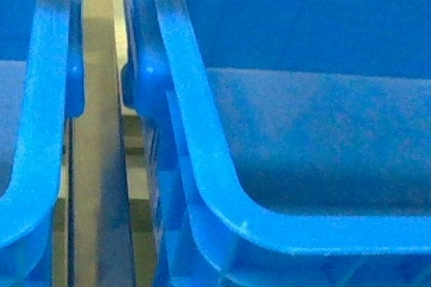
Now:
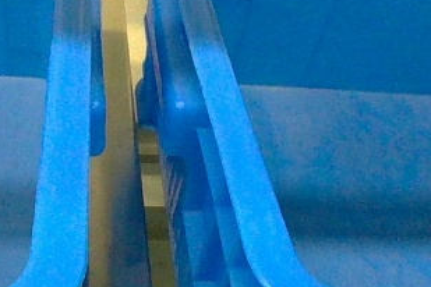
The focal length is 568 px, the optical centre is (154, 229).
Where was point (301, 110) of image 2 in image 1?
[278, 91]
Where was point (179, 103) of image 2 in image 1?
[149, 69]
